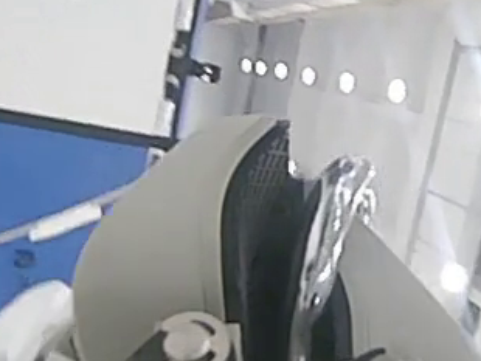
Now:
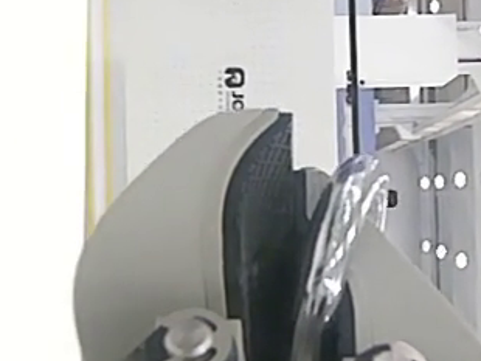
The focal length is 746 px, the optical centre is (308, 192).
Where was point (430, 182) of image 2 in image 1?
[251, 66]
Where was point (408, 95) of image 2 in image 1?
out of view
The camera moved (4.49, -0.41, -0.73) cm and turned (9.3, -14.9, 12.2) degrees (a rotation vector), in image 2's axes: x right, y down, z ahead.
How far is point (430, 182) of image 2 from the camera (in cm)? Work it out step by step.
Match in image 1: (251, 66)
Lens distortion: small
With the camera's turn undone = (251, 66) rotated by (-9.3, 14.9, -12.2) degrees = (432, 181)
Disparity in x = 432 − 430 = 2 px, too small to triangulate
Depth ≈ 912.2 cm
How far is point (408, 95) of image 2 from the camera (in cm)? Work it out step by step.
Match in image 1: out of view, so can't triangulate
Depth ≈ 886.8 cm
